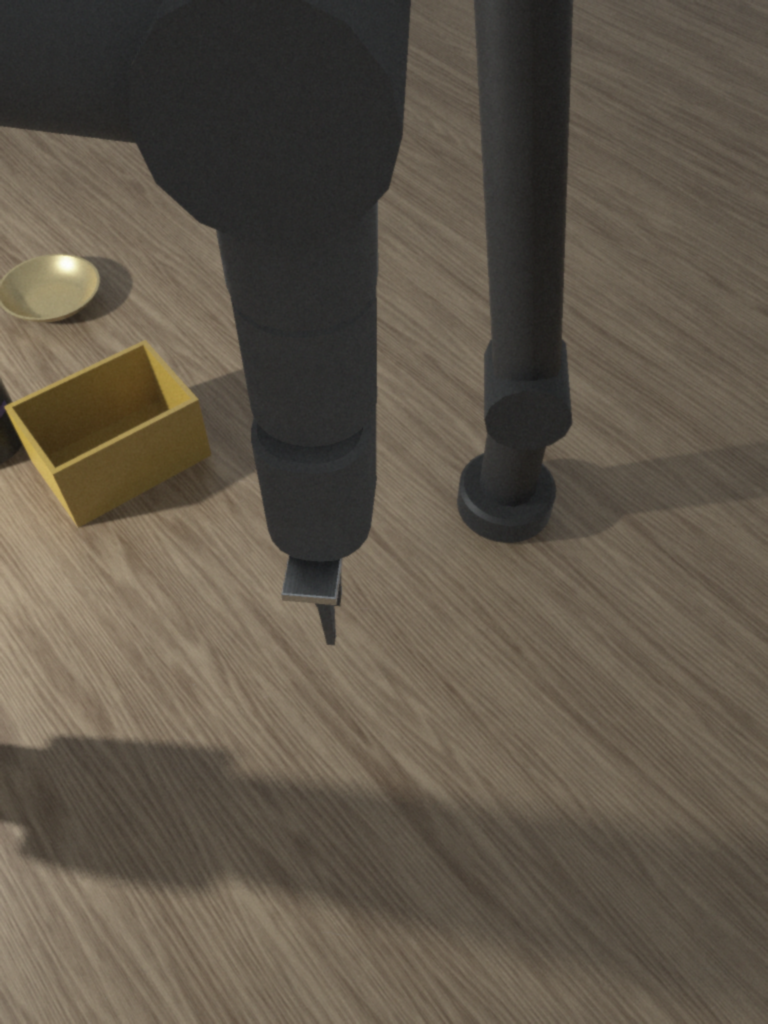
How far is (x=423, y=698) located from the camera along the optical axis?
0.71m

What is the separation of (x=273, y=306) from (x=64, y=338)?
2.569ft

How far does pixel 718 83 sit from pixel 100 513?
1.10 metres

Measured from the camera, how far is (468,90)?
127.3cm

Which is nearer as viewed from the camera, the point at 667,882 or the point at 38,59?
the point at 38,59

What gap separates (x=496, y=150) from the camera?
51.5cm

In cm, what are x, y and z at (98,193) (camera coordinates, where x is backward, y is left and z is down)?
(-111.9, 36.6, -40.8)

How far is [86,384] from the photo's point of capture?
0.83m

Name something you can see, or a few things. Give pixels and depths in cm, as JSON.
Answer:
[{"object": "bin", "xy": [104, 416], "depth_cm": 87.1}]

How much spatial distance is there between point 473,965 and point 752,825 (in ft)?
0.77

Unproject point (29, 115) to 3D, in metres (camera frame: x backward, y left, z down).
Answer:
(-0.214, 0.087, -0.097)

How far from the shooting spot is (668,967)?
0.60 metres

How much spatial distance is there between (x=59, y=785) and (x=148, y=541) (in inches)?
8.99

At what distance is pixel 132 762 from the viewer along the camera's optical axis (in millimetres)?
680

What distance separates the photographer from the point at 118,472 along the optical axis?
79.6 centimetres

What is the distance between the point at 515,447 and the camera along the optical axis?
0.70 meters

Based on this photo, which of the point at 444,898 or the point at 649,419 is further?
the point at 649,419

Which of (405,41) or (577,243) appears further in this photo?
(577,243)
